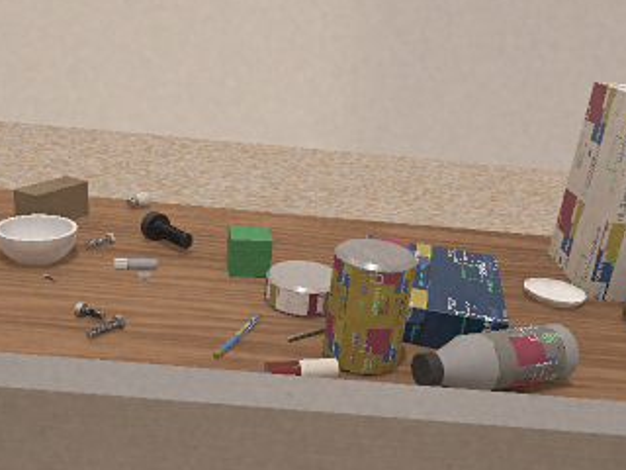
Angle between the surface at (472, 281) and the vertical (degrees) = 90
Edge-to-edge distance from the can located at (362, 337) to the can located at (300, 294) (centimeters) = 4.5
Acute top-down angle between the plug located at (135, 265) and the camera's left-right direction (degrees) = 16
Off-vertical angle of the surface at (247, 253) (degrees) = 0
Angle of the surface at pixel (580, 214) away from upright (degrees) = 0
